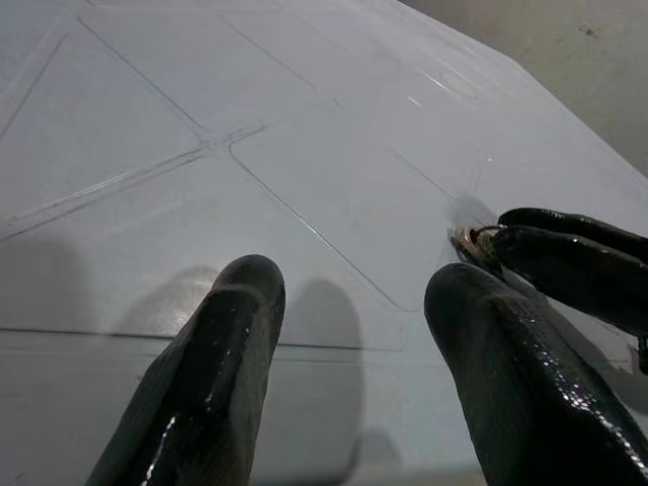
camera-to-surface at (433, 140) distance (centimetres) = 29
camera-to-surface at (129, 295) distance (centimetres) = 11
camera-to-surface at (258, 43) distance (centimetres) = 27
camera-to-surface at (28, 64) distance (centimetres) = 15
